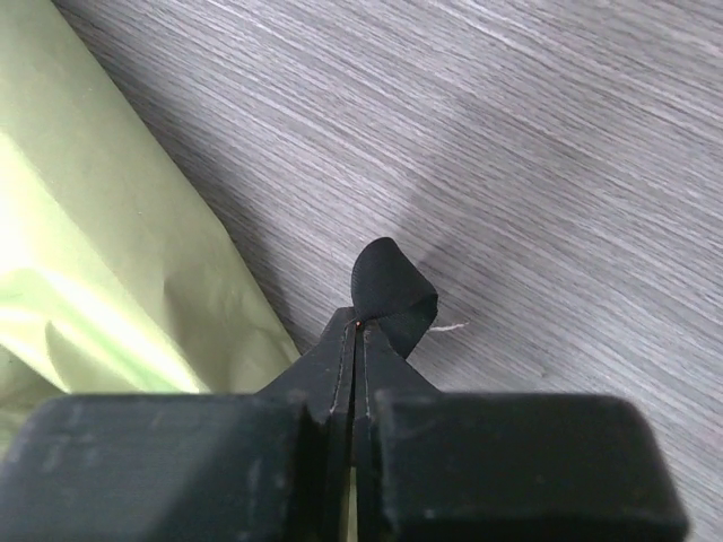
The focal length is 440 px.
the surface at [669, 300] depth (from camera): 167mm
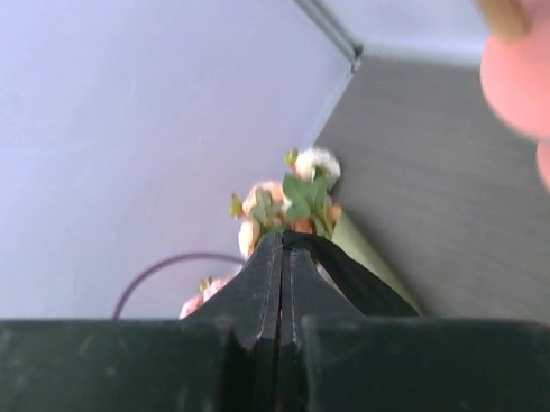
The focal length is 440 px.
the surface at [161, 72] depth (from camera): 652mm
